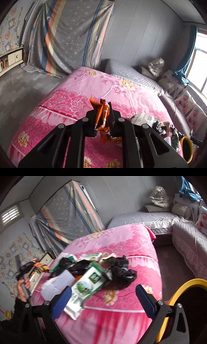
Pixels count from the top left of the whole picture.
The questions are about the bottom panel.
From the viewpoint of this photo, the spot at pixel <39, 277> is 175.4 centimetres away.
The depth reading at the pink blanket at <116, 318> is 14.3 centimetres.
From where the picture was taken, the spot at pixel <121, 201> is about 131.5 centimetres away.
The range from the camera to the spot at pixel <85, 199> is 105.6 centimetres.
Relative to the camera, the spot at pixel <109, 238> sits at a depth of 44.6 centimetres.
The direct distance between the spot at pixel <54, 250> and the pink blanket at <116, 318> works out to 244.4 centimetres.
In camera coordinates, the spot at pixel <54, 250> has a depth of 200.8 centimetres.
